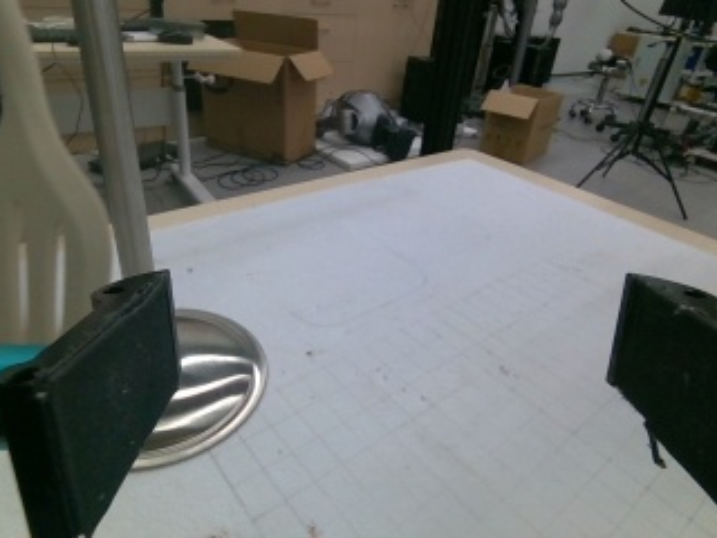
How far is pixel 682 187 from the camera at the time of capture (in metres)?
2.855

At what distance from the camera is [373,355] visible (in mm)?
368

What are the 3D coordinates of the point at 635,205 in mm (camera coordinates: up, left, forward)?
(328, -1421, 2527)

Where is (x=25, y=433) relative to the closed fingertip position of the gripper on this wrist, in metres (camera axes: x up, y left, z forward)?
(-0.011, 0.045, -0.059)

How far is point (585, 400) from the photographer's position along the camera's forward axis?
34.9cm

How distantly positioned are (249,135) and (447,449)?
2421 mm

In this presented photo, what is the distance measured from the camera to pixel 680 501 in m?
0.286

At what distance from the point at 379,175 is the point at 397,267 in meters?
0.255

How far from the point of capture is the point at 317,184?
2.106 ft

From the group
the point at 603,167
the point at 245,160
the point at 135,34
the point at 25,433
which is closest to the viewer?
the point at 25,433

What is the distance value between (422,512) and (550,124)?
3.126 metres

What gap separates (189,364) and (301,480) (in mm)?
112

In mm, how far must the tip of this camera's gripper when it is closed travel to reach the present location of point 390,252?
392

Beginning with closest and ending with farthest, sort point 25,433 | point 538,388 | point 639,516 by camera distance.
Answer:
point 25,433, point 639,516, point 538,388

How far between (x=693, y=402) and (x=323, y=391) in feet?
0.901

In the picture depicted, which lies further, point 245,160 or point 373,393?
point 245,160

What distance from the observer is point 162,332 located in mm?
84

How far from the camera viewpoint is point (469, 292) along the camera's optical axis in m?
0.455

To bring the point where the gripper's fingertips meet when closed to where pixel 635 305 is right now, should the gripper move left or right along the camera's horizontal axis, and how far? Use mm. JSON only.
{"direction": "right", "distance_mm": 44}

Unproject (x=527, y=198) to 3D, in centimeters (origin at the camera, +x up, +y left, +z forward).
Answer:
(9.6, -23.0, 67.0)

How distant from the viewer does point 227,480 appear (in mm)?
268

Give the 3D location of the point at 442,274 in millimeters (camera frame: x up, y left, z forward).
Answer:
(-6, -81, 476)

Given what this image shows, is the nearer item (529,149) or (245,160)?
(245,160)

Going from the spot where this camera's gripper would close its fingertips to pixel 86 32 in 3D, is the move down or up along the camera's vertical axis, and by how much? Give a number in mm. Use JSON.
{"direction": "up", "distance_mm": 112}

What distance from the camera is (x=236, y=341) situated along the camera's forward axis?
0.359 m

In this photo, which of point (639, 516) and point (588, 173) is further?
point (588, 173)

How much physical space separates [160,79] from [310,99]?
789 mm
